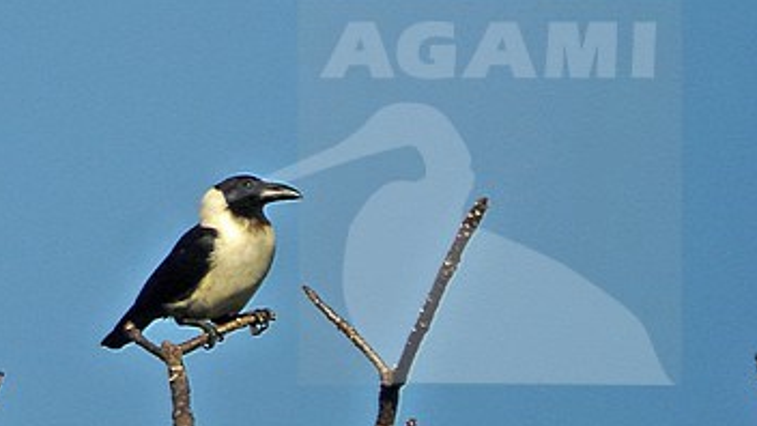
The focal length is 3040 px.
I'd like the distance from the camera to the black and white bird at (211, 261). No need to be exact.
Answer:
392 centimetres
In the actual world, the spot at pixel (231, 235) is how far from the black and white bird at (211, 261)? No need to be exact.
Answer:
5 centimetres
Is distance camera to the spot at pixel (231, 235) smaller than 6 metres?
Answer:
Yep
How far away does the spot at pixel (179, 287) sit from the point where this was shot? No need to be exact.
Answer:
392 centimetres
